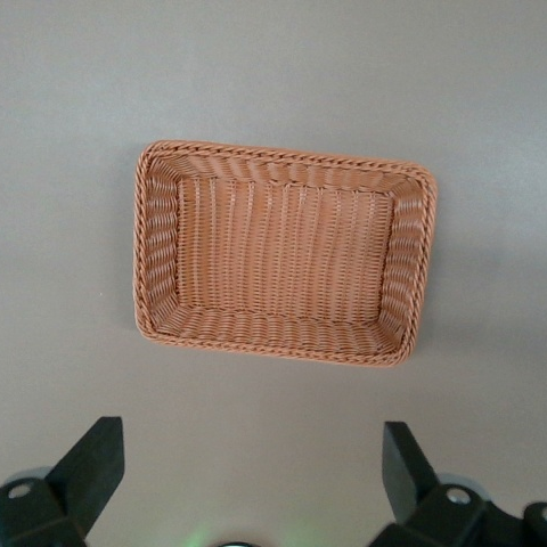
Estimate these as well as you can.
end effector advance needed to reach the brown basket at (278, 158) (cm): 34.9
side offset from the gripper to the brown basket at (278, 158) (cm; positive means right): 0.6
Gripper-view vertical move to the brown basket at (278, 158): up
